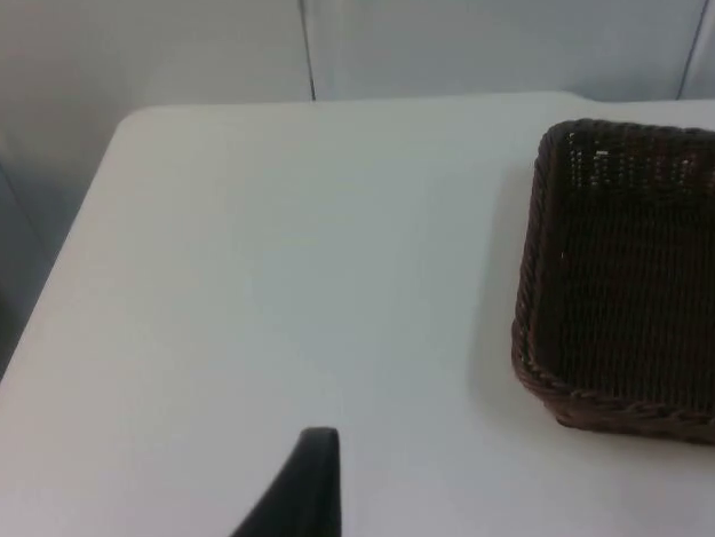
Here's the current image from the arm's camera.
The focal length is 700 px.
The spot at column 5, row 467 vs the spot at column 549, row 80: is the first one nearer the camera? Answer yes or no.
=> yes
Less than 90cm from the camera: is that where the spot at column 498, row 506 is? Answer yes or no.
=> yes
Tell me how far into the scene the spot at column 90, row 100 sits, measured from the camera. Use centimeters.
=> 79.0
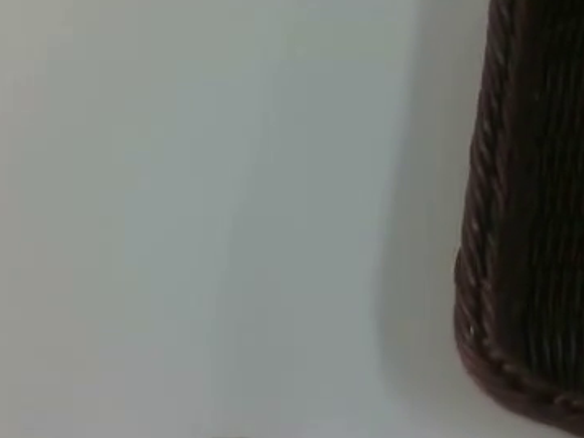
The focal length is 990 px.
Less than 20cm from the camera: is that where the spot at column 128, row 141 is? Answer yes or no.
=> no
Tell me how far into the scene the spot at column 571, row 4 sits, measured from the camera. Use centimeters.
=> 50.6
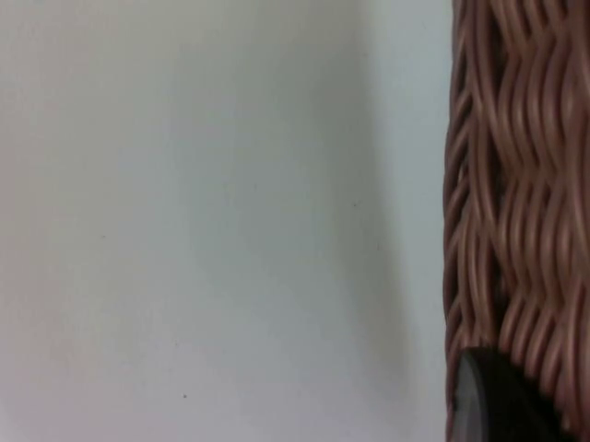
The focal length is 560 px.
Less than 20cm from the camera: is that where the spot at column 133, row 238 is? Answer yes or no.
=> no
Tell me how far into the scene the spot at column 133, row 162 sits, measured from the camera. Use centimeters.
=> 27.6
